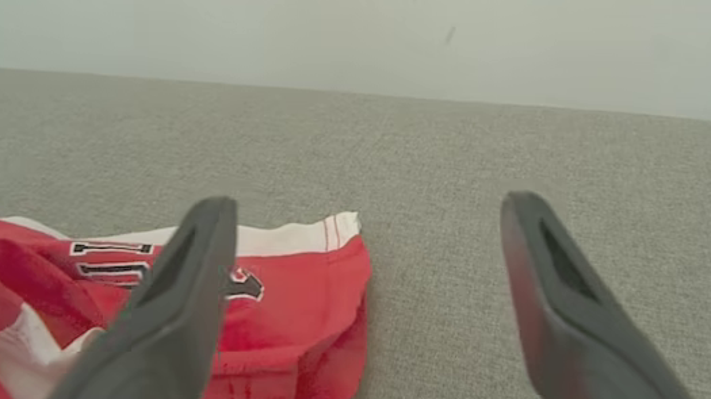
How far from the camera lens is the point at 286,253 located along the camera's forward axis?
0.285 meters

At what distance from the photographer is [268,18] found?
635 millimetres

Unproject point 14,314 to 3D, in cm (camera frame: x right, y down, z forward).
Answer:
(-10.1, 3.4, 20.3)

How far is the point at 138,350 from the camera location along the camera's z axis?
0.083 meters

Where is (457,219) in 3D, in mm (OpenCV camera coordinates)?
(48, 9, 310)

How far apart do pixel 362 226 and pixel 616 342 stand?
23.5cm

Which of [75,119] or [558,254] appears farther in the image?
[75,119]

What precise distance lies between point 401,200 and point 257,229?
0.073 meters

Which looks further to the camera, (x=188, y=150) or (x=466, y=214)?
(x=188, y=150)

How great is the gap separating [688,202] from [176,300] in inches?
11.44

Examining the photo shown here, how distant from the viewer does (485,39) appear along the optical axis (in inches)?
22.82

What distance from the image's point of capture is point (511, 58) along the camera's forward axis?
0.581 meters

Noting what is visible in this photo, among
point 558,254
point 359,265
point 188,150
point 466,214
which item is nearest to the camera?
point 558,254

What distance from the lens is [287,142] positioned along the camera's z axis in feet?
1.297

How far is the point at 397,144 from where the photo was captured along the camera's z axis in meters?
0.384

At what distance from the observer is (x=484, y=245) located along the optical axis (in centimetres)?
29.2

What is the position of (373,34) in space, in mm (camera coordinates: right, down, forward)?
(18, -153, 611)

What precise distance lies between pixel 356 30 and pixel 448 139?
262mm

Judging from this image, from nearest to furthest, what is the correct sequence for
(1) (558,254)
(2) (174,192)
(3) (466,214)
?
(1) (558,254), (3) (466,214), (2) (174,192)

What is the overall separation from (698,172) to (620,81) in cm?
24.2

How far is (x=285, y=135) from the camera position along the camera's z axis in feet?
1.322

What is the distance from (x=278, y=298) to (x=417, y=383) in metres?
0.064
